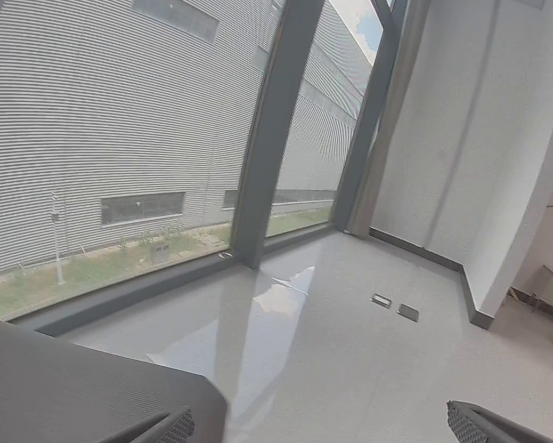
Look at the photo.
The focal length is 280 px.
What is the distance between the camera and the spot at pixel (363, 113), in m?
2.484 m

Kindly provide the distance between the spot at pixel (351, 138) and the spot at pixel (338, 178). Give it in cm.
40.7 cm

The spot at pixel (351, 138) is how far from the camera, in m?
2.543 m

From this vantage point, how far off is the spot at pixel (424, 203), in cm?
256.7 cm

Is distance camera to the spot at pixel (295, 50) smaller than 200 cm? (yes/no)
yes

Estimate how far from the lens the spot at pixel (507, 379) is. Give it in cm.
88.2 cm

